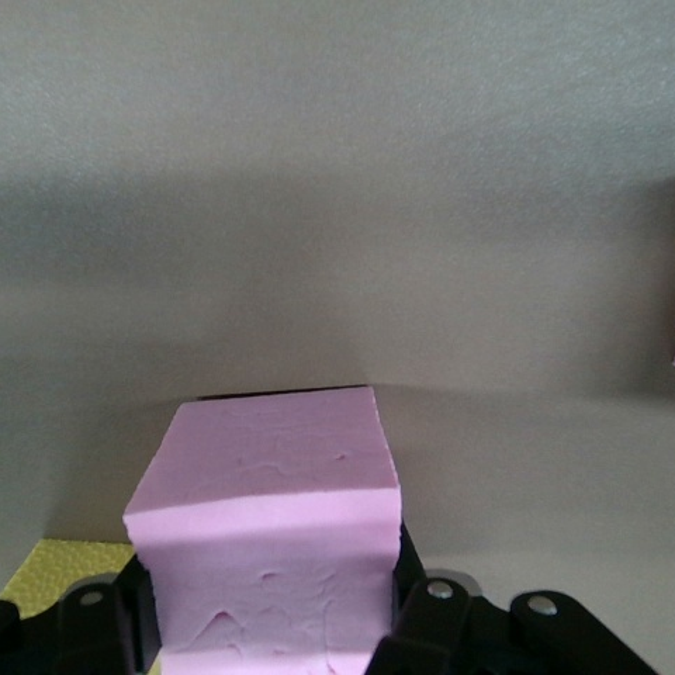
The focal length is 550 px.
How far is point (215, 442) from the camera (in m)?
0.14
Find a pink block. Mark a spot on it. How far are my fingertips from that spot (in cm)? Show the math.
Where the fingertips would meet: pixel (280, 537), depth ≈ 16.4 cm
Pink block: pixel (262, 516), depth ≈ 11.7 cm
Forward = object depth - fingertip depth = 11.7 - 16.4 = -4.7 cm
Right of the fingertips ≈ -0.1 cm
Down from the fingertips ≈ -2.2 cm
Distance = sqrt(forward^2 + right^2 + down^2) = sqrt((-4.7)^2 + (-0.1)^2 + (-2.2)^2) = 5.2 cm
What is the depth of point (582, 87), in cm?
14.4
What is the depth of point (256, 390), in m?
0.18
